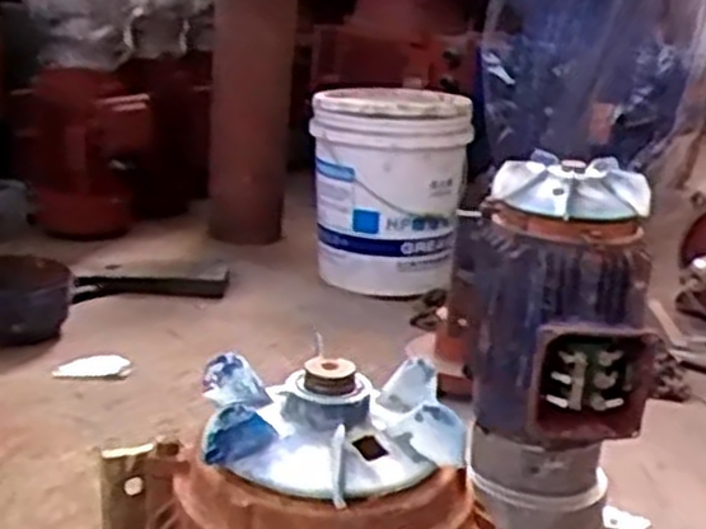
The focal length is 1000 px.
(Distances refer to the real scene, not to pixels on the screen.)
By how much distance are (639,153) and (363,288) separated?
2.290 ft

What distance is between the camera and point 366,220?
205.4 cm

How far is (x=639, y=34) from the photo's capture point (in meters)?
2.218

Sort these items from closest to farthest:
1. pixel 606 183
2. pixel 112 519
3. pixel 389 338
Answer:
pixel 112 519, pixel 606 183, pixel 389 338

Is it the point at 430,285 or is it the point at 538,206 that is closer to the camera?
the point at 538,206

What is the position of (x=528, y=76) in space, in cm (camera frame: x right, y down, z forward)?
(42.1, -45.1, 242.7)

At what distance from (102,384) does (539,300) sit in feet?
2.543

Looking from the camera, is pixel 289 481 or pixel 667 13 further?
pixel 667 13

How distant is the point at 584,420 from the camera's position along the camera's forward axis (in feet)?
3.104

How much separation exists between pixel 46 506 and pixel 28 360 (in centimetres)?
52.7

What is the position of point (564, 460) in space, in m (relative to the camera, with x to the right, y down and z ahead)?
(0.218, 0.203, 1.047)

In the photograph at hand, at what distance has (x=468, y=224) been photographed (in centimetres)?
113.8

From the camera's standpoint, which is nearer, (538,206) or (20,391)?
(538,206)

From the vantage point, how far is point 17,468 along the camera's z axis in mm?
1197

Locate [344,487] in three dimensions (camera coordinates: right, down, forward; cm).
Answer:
(-0.4, 9.3, 41.8)

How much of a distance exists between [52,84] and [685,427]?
6.672 ft

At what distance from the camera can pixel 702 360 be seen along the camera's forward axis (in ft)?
5.593

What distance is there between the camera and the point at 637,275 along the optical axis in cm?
98.6

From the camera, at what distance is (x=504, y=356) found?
1.002m

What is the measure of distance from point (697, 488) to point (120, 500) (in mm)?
921

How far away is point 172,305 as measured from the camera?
1.925m

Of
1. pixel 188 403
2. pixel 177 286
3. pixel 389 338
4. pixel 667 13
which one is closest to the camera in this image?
pixel 188 403

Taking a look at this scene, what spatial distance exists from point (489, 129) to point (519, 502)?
5.391 feet
